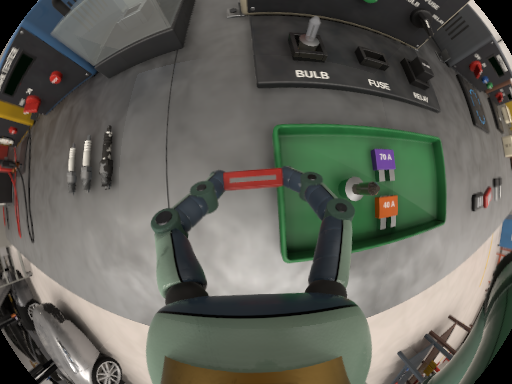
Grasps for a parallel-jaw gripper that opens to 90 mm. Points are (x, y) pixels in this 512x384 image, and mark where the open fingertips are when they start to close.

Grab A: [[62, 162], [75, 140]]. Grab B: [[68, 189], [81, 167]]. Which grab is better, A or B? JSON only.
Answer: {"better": "B", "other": "slips"}

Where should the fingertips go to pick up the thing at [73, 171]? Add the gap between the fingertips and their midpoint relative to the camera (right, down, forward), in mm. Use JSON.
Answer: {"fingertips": [[68, 156], [82, 168]], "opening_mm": 63, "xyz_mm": [-282, -47, 164]}

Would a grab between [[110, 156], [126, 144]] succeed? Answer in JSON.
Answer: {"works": false, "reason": "finger_hits_object"}

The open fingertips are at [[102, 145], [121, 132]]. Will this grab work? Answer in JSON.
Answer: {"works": true}

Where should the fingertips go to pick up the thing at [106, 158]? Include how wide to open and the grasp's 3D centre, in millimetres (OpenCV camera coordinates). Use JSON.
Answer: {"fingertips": [[97, 185], [125, 178]], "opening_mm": 59, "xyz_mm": [-179, -12, 162]}

